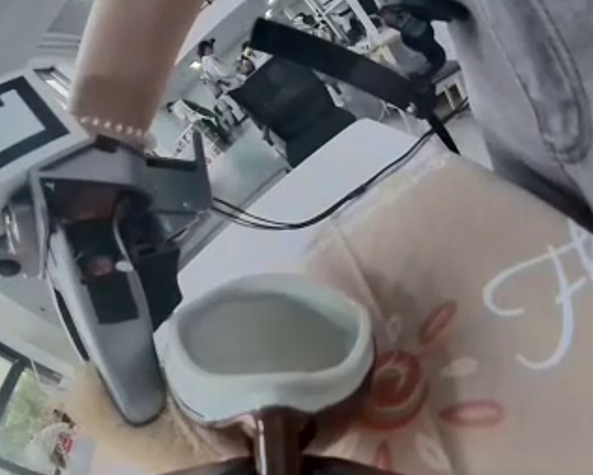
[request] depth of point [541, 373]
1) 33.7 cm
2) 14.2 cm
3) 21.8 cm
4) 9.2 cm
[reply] 4
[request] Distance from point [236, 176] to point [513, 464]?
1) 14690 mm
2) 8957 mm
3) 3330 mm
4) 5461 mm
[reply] 3
